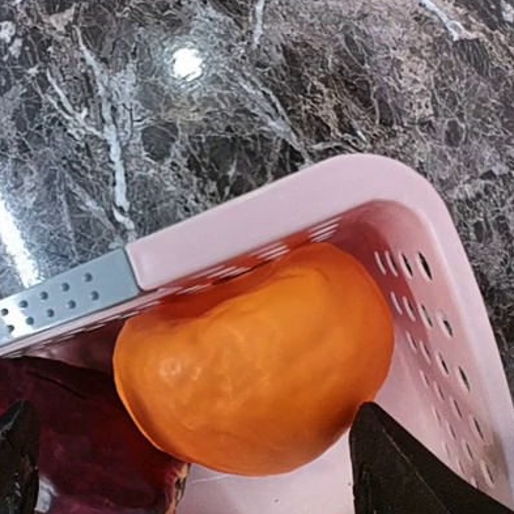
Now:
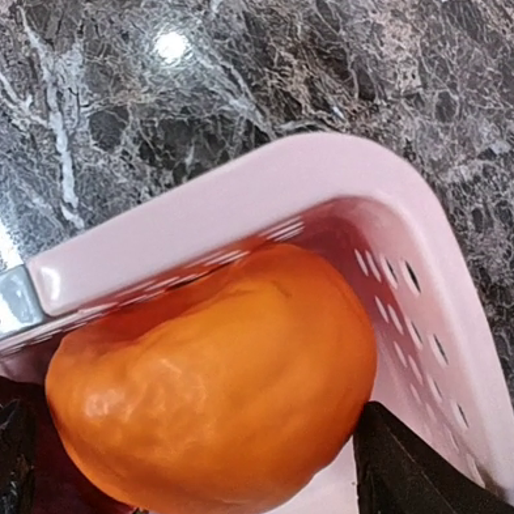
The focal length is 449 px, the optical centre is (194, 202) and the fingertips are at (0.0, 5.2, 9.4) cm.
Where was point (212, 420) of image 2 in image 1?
[267, 375]
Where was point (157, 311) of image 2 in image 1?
[208, 299]
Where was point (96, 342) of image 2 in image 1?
[164, 319]
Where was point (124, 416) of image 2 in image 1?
[195, 374]
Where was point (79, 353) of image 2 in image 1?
[150, 328]
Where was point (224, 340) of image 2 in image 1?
[278, 312]
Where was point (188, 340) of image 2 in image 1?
[250, 312]
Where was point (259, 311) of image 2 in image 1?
[306, 290]
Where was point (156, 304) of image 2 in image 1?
[203, 294]
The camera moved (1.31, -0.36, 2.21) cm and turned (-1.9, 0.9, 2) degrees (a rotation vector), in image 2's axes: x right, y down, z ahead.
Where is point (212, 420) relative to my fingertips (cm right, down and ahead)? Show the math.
In image 1: (267, 375)
Lens distortion: too large to triangulate
Depth ≈ 7.1 cm
Right of the camera ≈ 0.3 cm
Down from the camera ≈ 3.8 cm
From the fingertips = (right, down, depth) - fingertips = (0.3, 3.8, 7.1) - (0.0, 5.2, 9.4) = (0.3, -1.4, -2.3) cm
Between the fingers? no
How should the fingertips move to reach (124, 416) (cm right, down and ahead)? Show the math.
In image 1: (195, 374)
Lens distortion: too large to triangulate
Depth ≈ 7.5 cm
Right of the camera ≈ -1.3 cm
Down from the camera ≈ 3.9 cm
From the fingertips = (right, down, depth) - fingertips = (-1.3, 3.9, 7.5) - (0.0, 5.2, 9.4) = (-1.3, -1.3, -1.9) cm
Between the fingers? no
